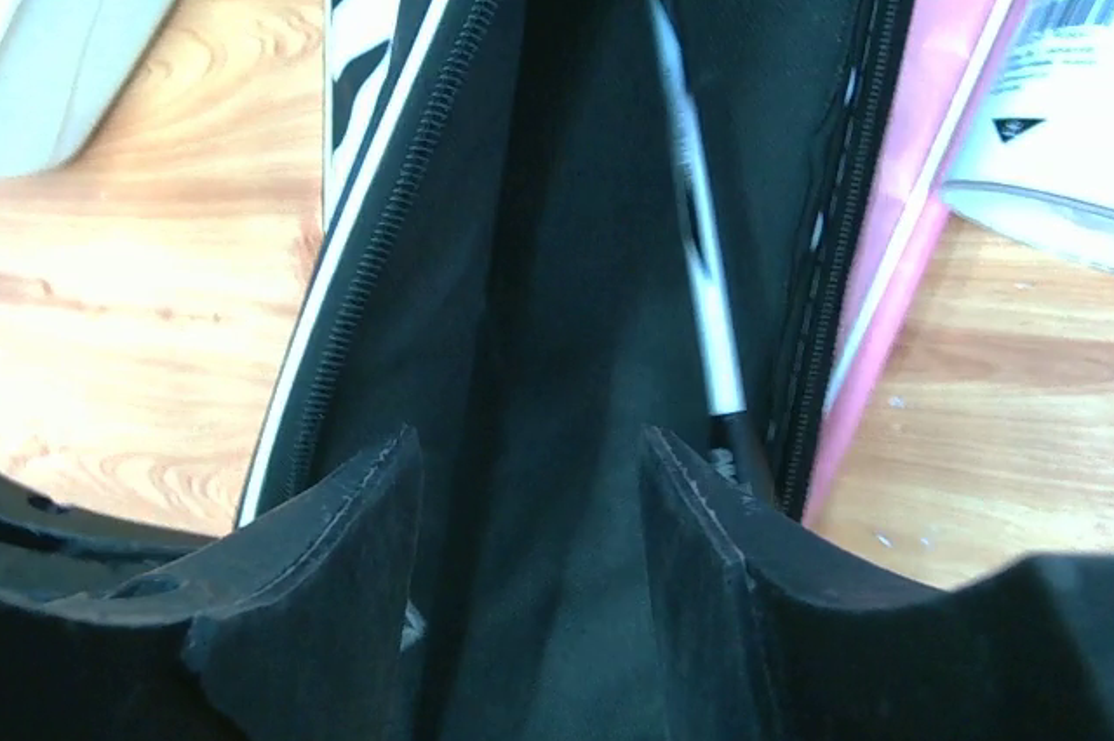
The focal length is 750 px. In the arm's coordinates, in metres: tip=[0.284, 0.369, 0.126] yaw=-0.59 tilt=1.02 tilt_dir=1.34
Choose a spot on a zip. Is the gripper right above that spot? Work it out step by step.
Zip: at (812, 360)
Where the gripper would land: (682, 419)
Offset right in the image ≈ 0.047 m
Offset up in the image ≈ 0.017 m
Image right, in the arm's axes = (cos(yaw), sin(yaw)) = (cos(-0.59), sin(-0.59)) = (0.831, -0.556)
Image up, in the arm's axes = (-sin(yaw), cos(yaw)) = (0.556, 0.831)
Move = offset right × image right + offset up × image up = 0.047 × (0.831, -0.556) + 0.017 × (0.556, 0.831) = (0.049, -0.012) m
New position = tip + move = (0.284, 0.369) + (0.049, -0.012) = (0.333, 0.357) m
Length of the move = √(0.049² + (-0.012)²) = 0.050 m
Lined up (within 0.02 m)? 0.050 ≥ 0.02, so no
